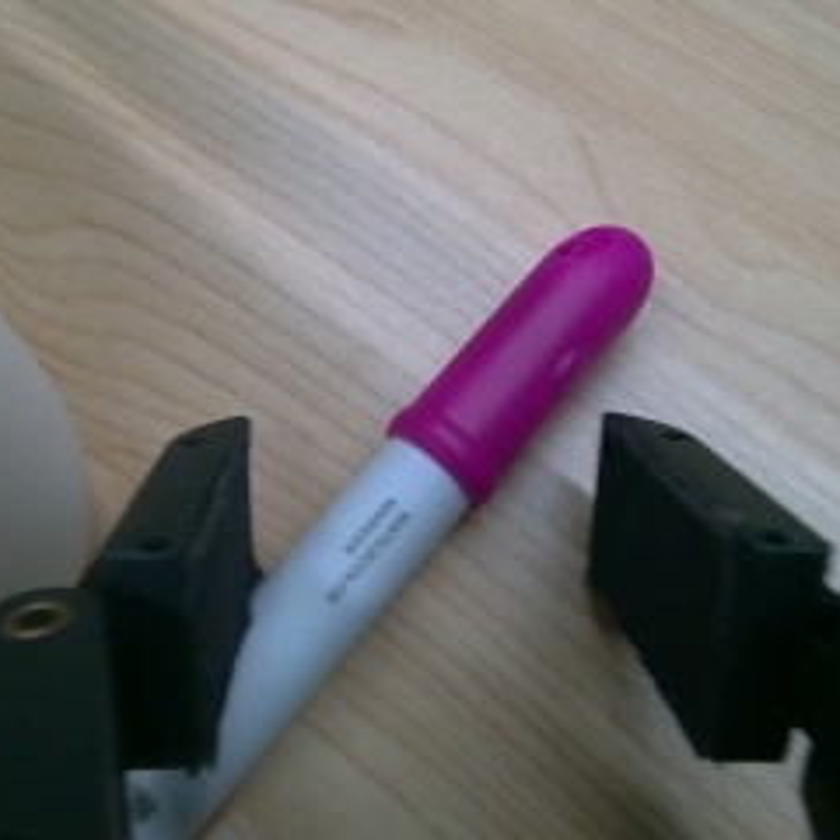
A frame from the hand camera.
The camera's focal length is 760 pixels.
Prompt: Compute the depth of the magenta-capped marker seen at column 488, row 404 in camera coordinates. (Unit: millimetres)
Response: roughly 92 millimetres

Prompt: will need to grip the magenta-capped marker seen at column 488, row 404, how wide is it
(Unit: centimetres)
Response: roughly 1.3 centimetres

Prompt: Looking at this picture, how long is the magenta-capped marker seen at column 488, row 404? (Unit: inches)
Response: roughly 1.5 inches

